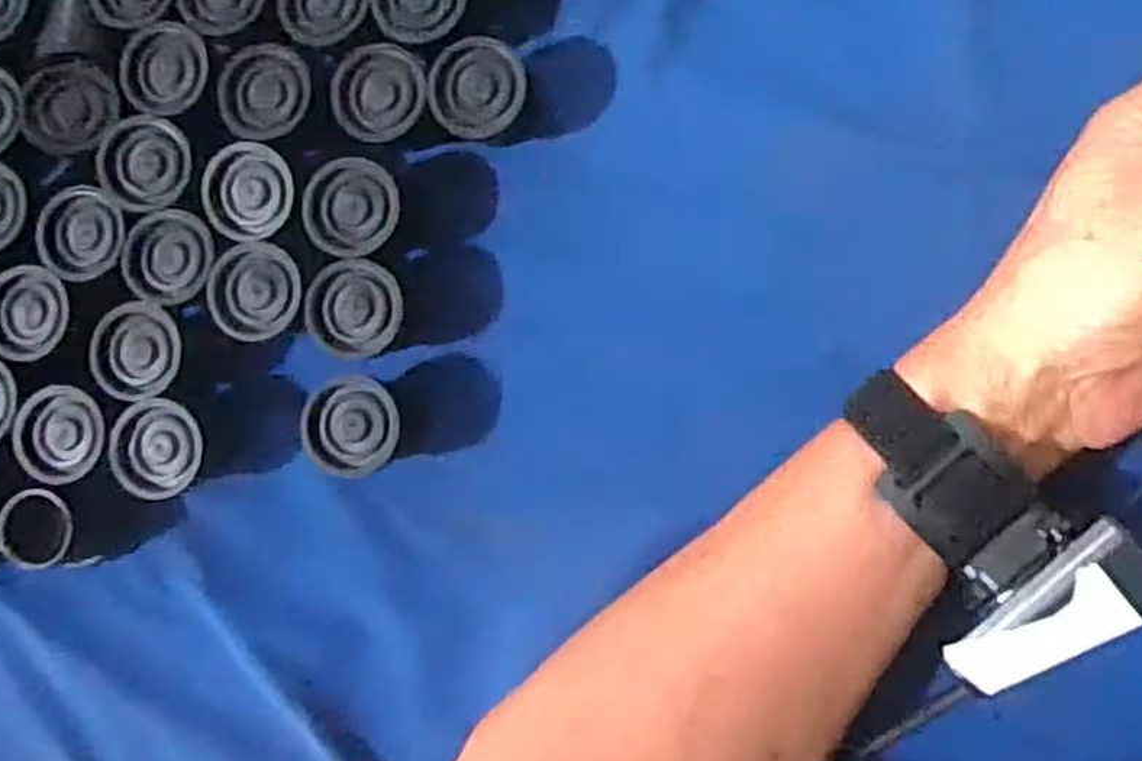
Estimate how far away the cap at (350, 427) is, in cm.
35.1
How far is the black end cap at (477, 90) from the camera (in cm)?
35.2
